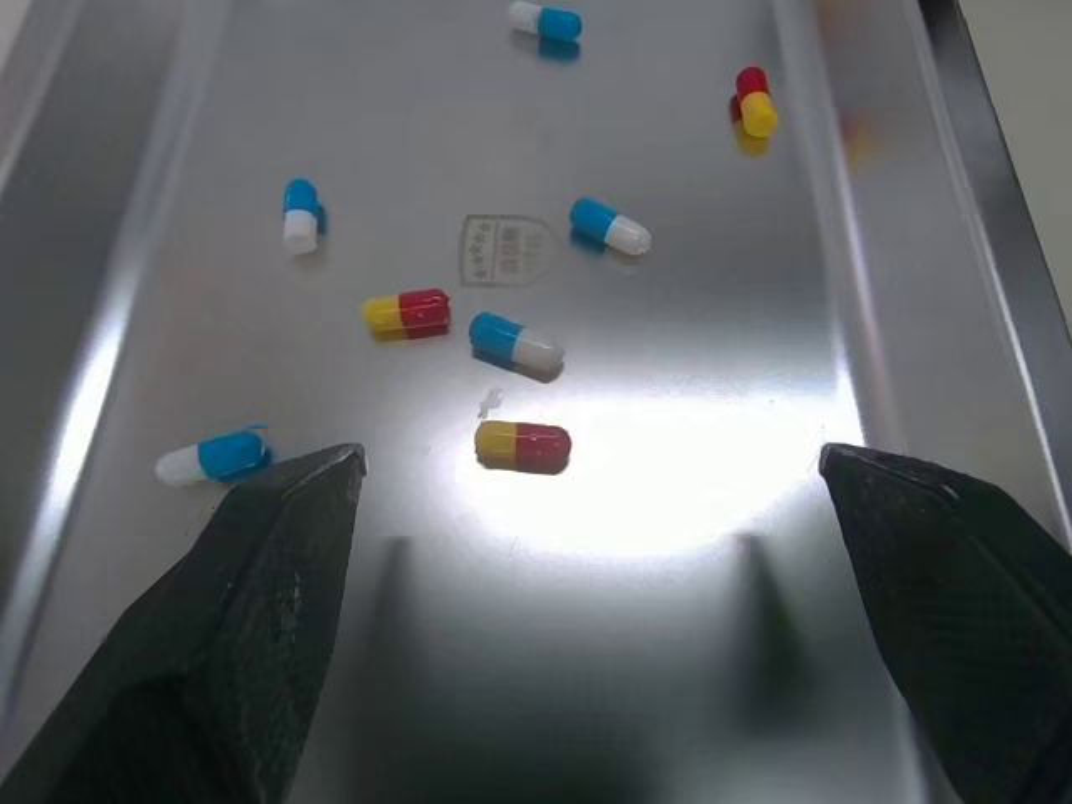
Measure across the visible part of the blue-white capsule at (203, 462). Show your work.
True span ≈ 2.1 cm
Edges: (157, 476), (263, 446)
Span in the image = √((263 - 157)² + (476 - 446)²) = 110 px
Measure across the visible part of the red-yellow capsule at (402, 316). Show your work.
True span ≈ 1.8 cm
Edges: (366, 321), (449, 310)
Span in the image = √((449 - 366)² + (321 - 310)²) = 84 px
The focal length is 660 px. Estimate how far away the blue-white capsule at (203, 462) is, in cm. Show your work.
Depth = focal length × true span / span in the image = 660 × 2.1 / 110 = 12.6 cm
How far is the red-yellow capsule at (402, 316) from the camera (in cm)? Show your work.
Depth = focal length × true span / span in the image = 660 × 1.8 / 84 = 14.1 cm
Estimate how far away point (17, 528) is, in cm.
12.2
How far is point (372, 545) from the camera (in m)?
0.124
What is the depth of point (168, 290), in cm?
14.7
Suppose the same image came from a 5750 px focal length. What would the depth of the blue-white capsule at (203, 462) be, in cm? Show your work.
Depth = focal length × true span / span in the image = 5750 × 2.1 / 110 = 109.8 cm
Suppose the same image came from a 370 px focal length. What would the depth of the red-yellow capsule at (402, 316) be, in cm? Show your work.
Depth = focal length × true span / span in the image = 370 × 1.8 / 84 = 7.9 cm
